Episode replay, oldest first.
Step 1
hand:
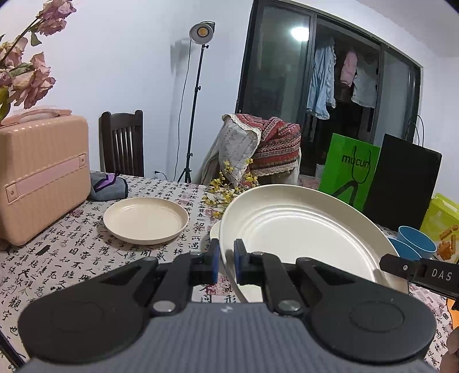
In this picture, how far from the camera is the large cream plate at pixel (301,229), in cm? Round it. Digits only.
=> 21
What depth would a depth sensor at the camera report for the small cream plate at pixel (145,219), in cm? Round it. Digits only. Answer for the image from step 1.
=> 49
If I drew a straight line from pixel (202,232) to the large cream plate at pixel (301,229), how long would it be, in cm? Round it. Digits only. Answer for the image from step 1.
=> 31
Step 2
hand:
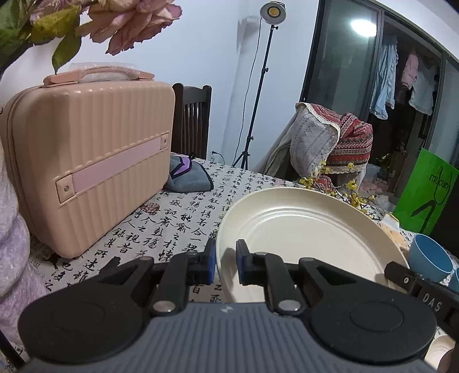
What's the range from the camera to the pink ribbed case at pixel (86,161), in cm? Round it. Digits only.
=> 22
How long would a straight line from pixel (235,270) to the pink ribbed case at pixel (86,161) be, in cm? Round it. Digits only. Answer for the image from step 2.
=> 22
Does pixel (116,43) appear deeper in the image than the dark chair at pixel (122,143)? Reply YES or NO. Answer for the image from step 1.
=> NO
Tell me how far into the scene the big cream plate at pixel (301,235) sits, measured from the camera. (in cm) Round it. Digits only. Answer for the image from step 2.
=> 20
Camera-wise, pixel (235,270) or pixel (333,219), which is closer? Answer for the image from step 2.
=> pixel (235,270)
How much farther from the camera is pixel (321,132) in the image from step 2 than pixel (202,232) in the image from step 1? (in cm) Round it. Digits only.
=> 46
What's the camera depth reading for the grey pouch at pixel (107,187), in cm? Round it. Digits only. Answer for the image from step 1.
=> 59
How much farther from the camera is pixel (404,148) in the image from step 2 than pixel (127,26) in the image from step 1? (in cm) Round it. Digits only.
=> 224
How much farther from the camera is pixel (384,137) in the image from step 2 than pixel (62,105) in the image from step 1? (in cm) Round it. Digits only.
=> 249
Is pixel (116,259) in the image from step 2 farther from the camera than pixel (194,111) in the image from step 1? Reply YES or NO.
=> NO
